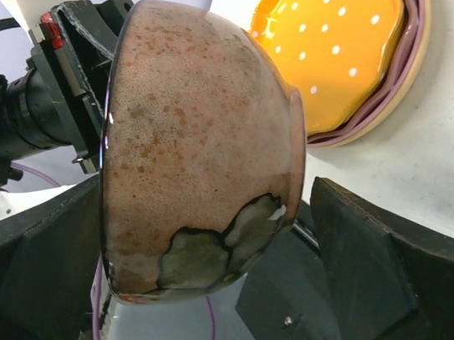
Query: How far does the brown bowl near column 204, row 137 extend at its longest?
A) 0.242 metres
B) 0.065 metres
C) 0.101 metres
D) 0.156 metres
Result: C
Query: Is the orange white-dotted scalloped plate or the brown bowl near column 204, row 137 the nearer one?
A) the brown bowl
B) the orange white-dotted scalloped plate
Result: A
